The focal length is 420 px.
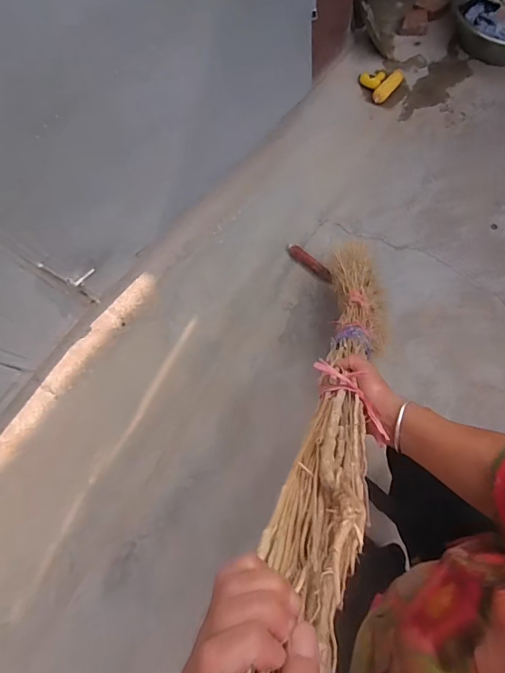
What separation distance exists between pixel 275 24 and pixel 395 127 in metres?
0.731

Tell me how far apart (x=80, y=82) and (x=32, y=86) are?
0.110 metres

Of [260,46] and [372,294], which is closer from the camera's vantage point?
[372,294]

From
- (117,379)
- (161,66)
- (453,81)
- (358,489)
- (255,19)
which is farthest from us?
(453,81)

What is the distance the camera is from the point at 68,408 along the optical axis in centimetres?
148.8

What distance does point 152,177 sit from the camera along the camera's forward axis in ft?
4.081

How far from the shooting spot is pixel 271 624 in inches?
9.33

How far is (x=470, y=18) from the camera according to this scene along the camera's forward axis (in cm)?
170.2

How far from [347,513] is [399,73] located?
2.066 metres

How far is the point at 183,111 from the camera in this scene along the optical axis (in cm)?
119.2

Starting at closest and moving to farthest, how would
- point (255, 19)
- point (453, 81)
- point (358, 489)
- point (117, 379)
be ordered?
point (358, 489)
point (255, 19)
point (117, 379)
point (453, 81)

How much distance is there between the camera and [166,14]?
0.989 m

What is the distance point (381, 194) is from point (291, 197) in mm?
367

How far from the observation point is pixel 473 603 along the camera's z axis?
259 mm

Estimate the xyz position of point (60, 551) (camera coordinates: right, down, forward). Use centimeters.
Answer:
(-54.8, 61.7, 138.6)

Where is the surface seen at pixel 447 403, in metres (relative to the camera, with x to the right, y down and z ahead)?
(0.644, 0.214, 1.329)

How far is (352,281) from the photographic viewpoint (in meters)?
1.140

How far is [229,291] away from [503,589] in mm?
1324

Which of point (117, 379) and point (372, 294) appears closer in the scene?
point (372, 294)

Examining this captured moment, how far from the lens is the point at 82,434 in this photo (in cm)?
150.8

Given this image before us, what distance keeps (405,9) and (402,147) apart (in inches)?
43.05

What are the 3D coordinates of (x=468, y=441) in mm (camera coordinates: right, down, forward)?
(222, 105, 415)

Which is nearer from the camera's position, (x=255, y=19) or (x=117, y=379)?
(x=255, y=19)
